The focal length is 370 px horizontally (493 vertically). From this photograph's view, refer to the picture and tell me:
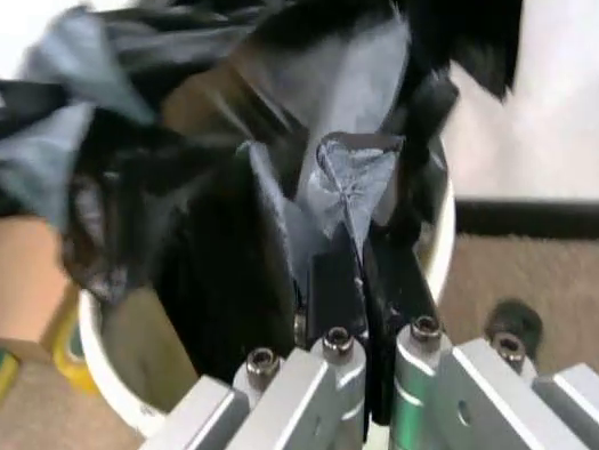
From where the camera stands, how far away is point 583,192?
0.46 meters

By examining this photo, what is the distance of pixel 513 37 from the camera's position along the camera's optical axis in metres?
0.32

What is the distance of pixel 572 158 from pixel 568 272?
119 mm

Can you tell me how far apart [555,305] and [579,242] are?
3.56 inches

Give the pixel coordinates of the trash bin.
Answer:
(439, 247)

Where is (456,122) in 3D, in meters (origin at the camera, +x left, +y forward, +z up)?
(-0.198, 0.456, 0.096)

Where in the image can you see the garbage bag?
[343, 177]

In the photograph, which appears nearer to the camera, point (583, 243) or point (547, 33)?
point (547, 33)

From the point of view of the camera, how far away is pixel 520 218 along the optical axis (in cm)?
50.3

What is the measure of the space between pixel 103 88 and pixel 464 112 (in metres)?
0.40

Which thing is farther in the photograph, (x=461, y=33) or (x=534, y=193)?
(x=534, y=193)

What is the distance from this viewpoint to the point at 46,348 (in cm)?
55.0

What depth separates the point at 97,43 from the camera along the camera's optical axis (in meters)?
0.18

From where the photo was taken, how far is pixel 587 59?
37.4 cm

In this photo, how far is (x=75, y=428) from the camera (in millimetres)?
515

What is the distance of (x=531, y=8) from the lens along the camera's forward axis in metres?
0.37

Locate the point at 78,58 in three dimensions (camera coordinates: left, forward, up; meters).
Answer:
(0.109, 0.188, 0.061)

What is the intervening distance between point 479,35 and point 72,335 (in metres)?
0.61

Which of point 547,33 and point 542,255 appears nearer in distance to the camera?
point 547,33
